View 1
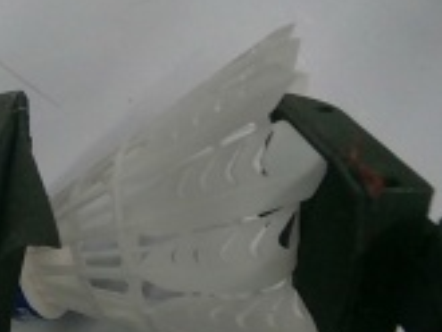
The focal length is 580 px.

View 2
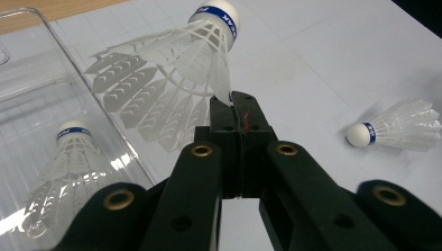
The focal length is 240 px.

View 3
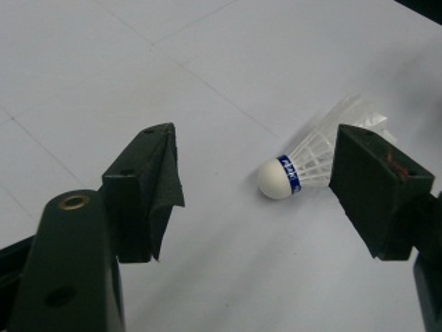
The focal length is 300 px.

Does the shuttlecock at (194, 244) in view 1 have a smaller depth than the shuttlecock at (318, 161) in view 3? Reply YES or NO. YES
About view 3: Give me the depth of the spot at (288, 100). 247 millimetres
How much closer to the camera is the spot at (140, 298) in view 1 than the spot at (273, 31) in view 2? 251 millimetres
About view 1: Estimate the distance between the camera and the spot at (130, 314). 104 millimetres
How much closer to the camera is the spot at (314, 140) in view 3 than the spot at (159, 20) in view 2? 128 millimetres
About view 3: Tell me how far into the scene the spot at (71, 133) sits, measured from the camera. 205 millimetres
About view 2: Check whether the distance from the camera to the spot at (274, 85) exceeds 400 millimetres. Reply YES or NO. NO
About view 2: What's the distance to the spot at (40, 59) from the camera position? 247 millimetres
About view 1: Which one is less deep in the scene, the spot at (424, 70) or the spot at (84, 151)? the spot at (84, 151)
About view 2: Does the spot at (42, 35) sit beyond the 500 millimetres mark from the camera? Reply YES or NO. NO
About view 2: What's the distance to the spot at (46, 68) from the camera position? 244 millimetres
